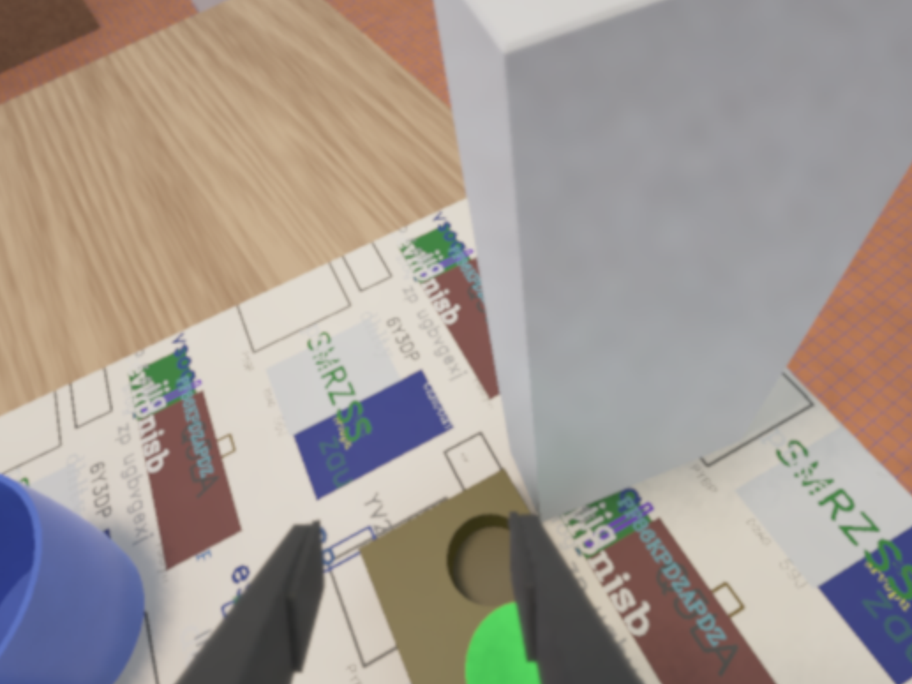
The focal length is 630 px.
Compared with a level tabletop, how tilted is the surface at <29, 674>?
89 degrees.
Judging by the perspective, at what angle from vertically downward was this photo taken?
31 degrees.
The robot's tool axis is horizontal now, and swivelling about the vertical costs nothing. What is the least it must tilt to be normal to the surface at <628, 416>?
0 degrees.
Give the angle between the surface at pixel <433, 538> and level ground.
0 degrees.
